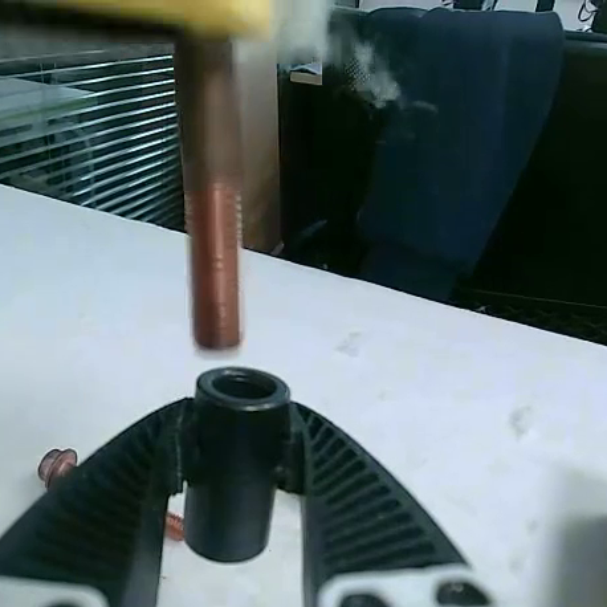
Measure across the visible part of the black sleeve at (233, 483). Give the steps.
Real span ≈ 4.3 cm
Endpoints: (225, 562), (246, 369)
Span in the image = sqrt((246 - 225)^2 + (562 - 369)^2) = 194 px
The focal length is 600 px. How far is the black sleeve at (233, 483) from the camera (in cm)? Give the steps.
Distance from the camera = focal length * real span / span in the image = 600 * 4.3 / 194 = 13.3 cm
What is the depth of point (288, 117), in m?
1.364
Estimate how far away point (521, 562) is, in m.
0.249
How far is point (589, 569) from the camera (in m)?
0.248
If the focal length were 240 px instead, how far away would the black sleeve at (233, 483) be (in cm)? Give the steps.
Distance from the camera = focal length * real span / span in the image = 240 * 4.3 / 194 = 5.3 cm
